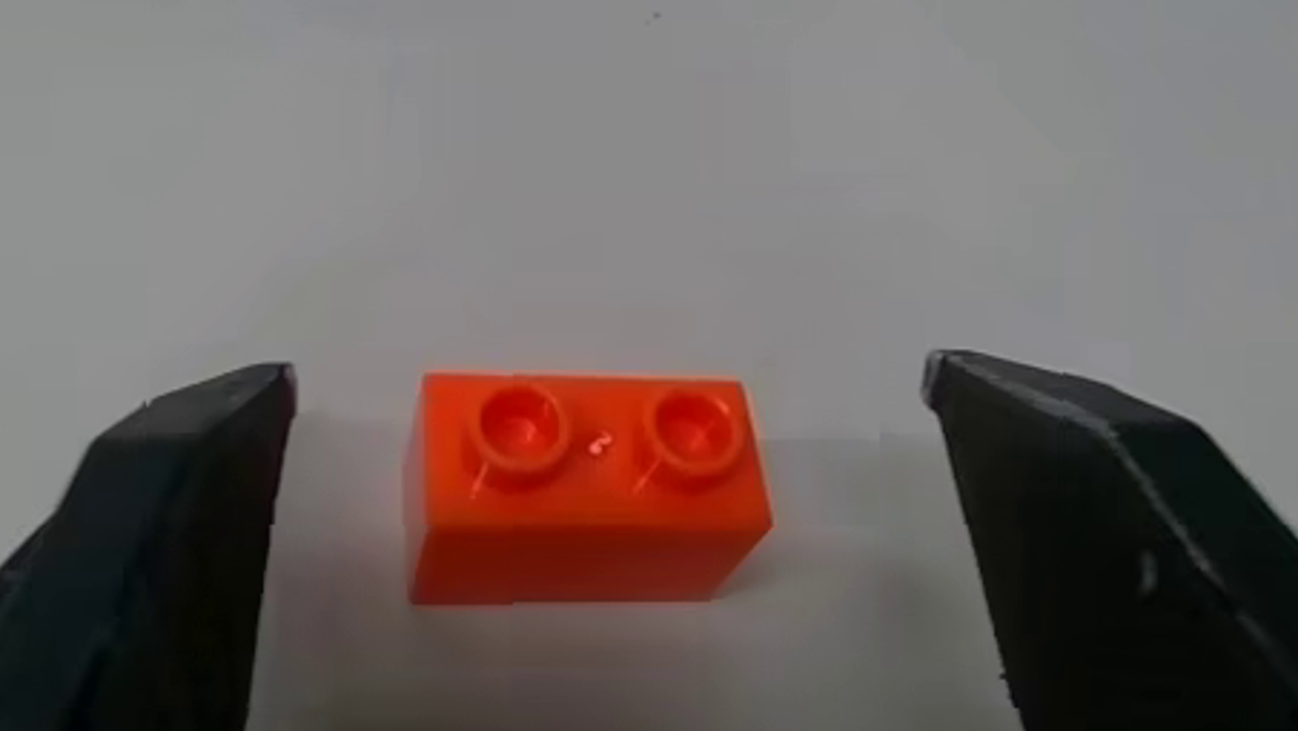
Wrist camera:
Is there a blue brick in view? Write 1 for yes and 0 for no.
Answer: 0
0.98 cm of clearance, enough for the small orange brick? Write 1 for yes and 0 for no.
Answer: 0
